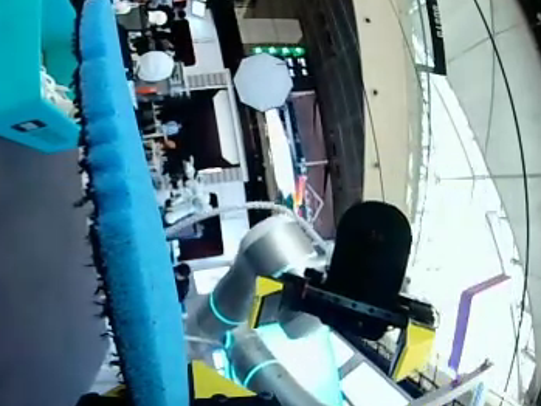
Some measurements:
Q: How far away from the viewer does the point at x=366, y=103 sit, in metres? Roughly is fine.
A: 5.5 meters.
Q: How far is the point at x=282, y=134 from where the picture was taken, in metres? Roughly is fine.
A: 6.9 meters.
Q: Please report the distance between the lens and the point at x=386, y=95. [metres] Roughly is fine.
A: 5.4 meters.
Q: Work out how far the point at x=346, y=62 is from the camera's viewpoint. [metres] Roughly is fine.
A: 5.9 meters.
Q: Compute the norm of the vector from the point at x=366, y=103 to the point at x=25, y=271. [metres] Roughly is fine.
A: 5.8 meters.
